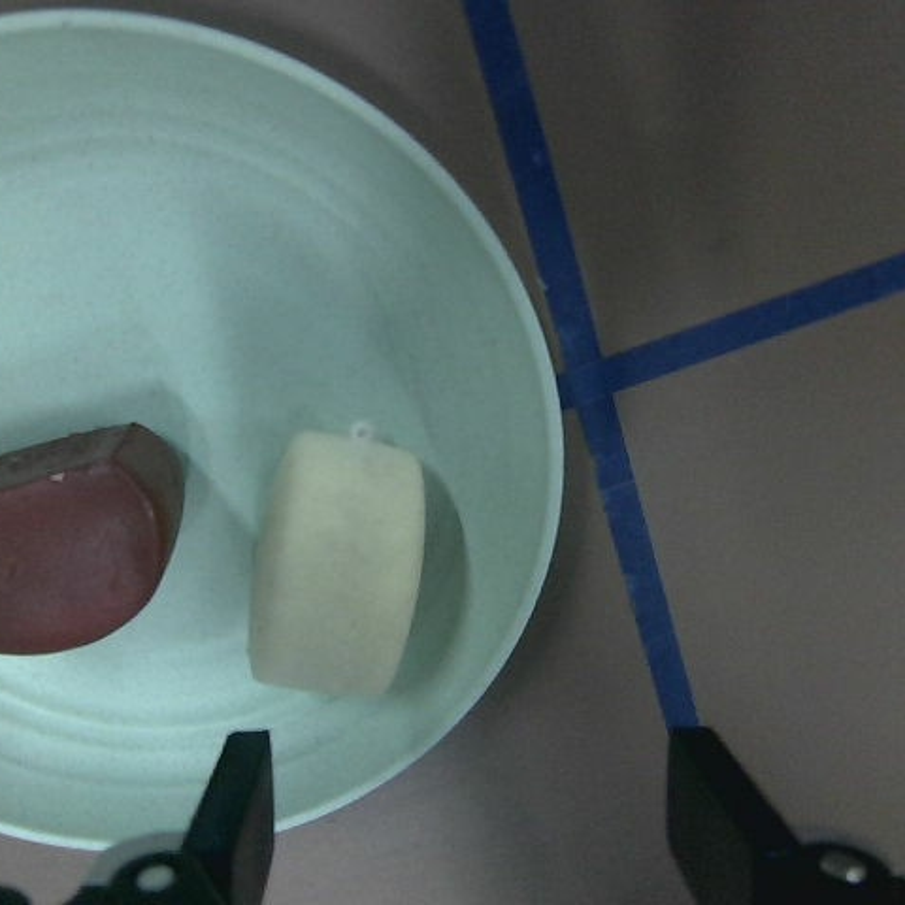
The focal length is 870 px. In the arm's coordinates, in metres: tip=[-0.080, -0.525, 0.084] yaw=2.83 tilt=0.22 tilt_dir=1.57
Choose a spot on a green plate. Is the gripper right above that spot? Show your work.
Green plate: at (168, 168)
Where the gripper would land: (426, 586)
Error right in the image ≈ -0.058 m
Error up in the image ≈ 0.106 m
Image right, in the arm's axes = (cos(yaw), sin(yaw)) = (cos(2.83), sin(2.83)) = (-0.952, 0.307)
Image up, in the arm's axes = (-sin(yaw), cos(yaw)) = (-0.307, -0.952)
Move = error right × image right + error up × image up = -0.058 × (-0.952, 0.307) + 0.106 × (-0.307, -0.952) = (0.023, -0.119) m
New position = tip + move = (-0.080, -0.525) + (0.023, -0.119) = (-0.057, -0.644) m
Distance to move = √(0.023² + (-0.119)²) = 0.121 m
Lined up (within 0.02 m)? 0.121 ≥ 0.02, so no
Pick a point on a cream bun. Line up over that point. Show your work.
Cream bun: at (344, 560)
Where the gripper would land: (426, 586)
Error right in the image ≈ -0.022 m
Error up in the image ≈ 0.016 m
Image right, in the arm's axes = (cos(yaw), sin(yaw)) = (cos(2.83), sin(2.83)) = (-0.952, 0.307)
Image up, in the arm's axes = (-sin(yaw), cos(yaw)) = (-0.307, -0.952)
Move = error right × image right + error up × image up = -0.022 × (-0.952, 0.307) + 0.016 × (-0.307, -0.952) = (0.016, -0.022) m
New position = tip + move = (-0.080, -0.525) + (0.016, -0.022) = (-0.064, -0.547) m
Distance to move = √(0.016² + (-0.022)²) = 0.027 m
Lined up before the move (within 0.02 m)? 0.027 ≥ 0.02, so no
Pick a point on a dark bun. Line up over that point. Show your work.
Dark bun: at (25, 560)
Where the gripper would land: (426, 586)
Error right in the image ≈ -0.089 m
Error up in the image ≈ 0.027 m
Image right, in the arm's axes = (cos(yaw), sin(yaw)) = (cos(2.83), sin(2.83)) = (-0.952, 0.307)
Image up, in the arm's axes = (-sin(yaw), cos(yaw)) = (-0.307, -0.952)
Move = error right × image right + error up × image up = -0.089 × (-0.952, 0.307) + 0.027 × (-0.307, -0.952) = (0.076, -0.053) m
New position = tip + move = (-0.080, -0.525) + (0.076, -0.053) = (-0.004, -0.578) m
Distance to move = √(0.076² + (-0.053)²) = 0.093 m
Lined up before the move (within 0.02 m)? 0.093 ≥ 0.02, so no
